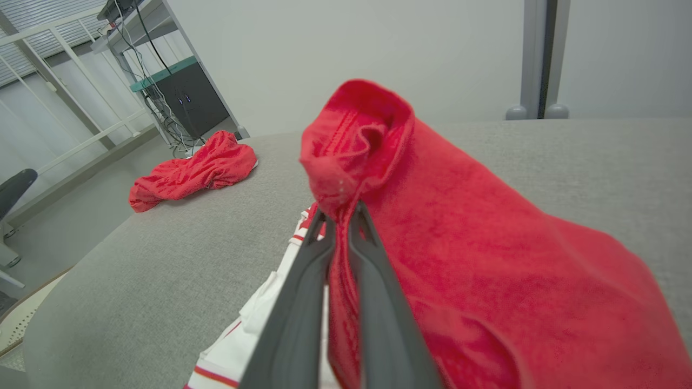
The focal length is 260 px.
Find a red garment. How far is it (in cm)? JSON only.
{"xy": [219, 165], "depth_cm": 39.0}
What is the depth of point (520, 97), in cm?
52.3
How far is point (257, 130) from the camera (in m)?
1.05
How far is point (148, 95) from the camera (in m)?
1.85
